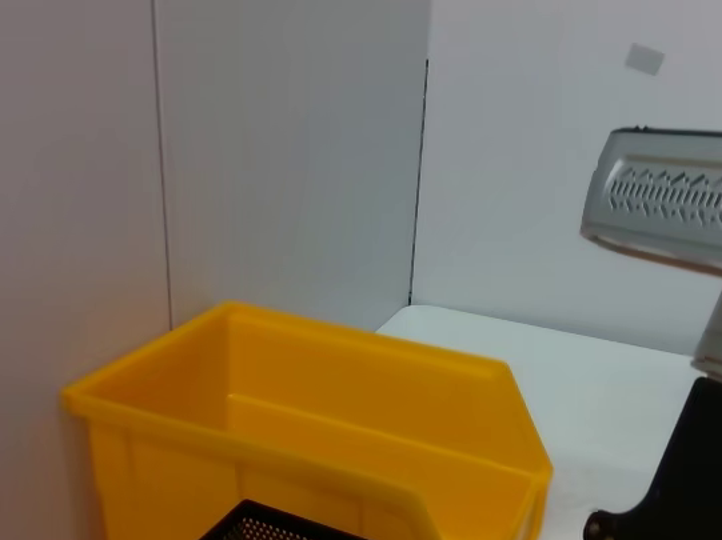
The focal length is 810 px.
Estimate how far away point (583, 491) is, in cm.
55.5
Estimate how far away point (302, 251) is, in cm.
60.0
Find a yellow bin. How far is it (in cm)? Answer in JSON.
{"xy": [398, 443], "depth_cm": 48.0}
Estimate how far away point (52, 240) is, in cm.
36.3
